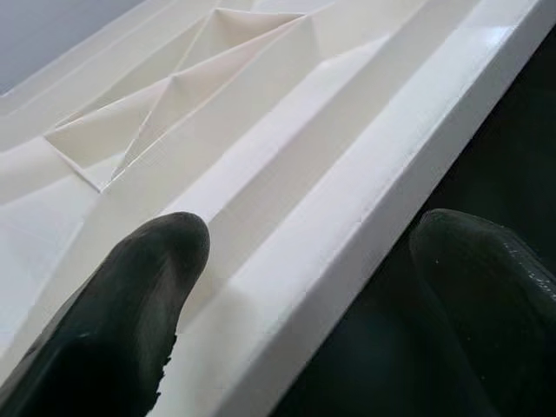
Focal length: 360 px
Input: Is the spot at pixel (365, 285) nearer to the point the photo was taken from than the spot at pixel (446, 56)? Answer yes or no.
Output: yes
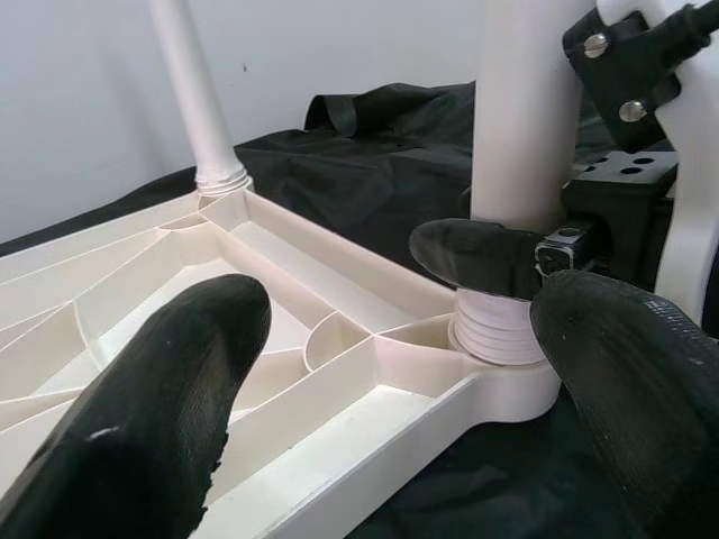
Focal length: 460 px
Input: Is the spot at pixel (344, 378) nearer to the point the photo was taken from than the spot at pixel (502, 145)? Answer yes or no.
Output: no
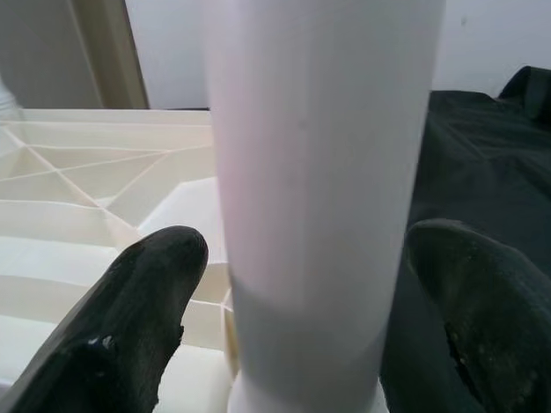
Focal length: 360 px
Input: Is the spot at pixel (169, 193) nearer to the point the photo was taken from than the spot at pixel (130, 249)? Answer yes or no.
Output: no
